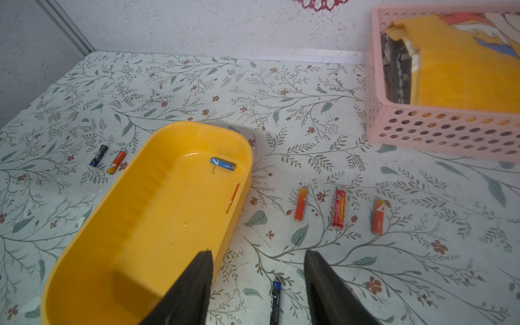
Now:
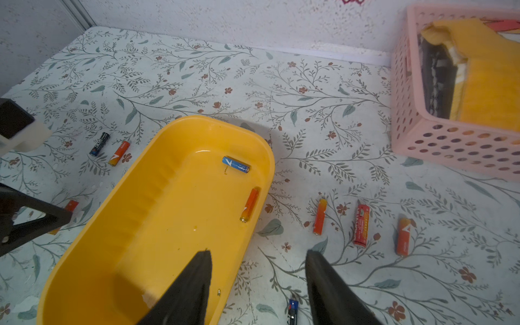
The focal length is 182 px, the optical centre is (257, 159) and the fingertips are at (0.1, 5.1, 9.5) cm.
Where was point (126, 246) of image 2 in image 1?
[122, 244]
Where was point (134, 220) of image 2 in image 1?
[129, 220]
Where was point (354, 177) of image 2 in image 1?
[332, 167]
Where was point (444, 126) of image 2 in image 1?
[404, 110]
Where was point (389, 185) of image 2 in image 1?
[364, 171]
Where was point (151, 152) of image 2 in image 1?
[142, 158]
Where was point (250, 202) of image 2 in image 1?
[235, 196]
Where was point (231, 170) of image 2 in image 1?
[218, 169]
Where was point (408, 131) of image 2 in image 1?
[375, 119]
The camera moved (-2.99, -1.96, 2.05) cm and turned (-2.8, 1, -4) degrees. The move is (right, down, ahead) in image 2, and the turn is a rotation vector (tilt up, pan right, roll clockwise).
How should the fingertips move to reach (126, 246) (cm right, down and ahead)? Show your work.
Match in image 1: (122, 244)
Lens distortion: small
Corrected for the turn = (122, 244) rotated by (2.8, -1, 4) degrees = (115, 225)
Disparity in y = 225 - 246 = -21 px
Pixels from centre = 225 - 159 = 66 px
Depth = (focal length · move down - pixels from centre · move ahead) / disparity = (182 · (-1.96) - 66 · 2.05) / (-21) = (-356.72 - 135.3) / (-21) = -492.02 / (-21) = 23.4 cm
Right of the camera ≈ -17.0 cm
Down from the camera ≈ 10.4 cm
From the fingertips = (right, down, depth) - fingertips = (-17.0, 10.4, 23.4) - (0.1, 5.1, 9.5) = (-17.1, 5.3, 13.9) cm
Between the fingers? no
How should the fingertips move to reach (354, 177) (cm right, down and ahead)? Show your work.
Match in image 1: (332, 167)
Lens distortion: small
Corrected for the turn = (332, 167) rotated by (2.8, -1, 4) degrees = (328, 163)
Disparity in x = 328 - 354 = -26 px
Pixels from centre = 328 - 257 = 71 px
Depth = (focal length · move right - pixels from centre · move ahead) / disparity = (182 · (-2.99) - 71 · 2.05) / (-26) = (-544.18 - 145.55) / (-26) = -689.73 / (-26) = 26.5 cm
Right of the camera = (x - centre x) · depth / focal length = (354 - 257) · 26.5 / 182 = 14.1 cm
Down from the camera = (y - centre y) · depth / focal length = (177 - 159) · 26.5 / 182 = 2.6 cm
From the fingertips = (right, down, depth) - fingertips = (14.1, 2.6, 26.5) - (0.1, 5.1, 9.5) = (14.0, -2.5, 17.0) cm
Between the fingers? no
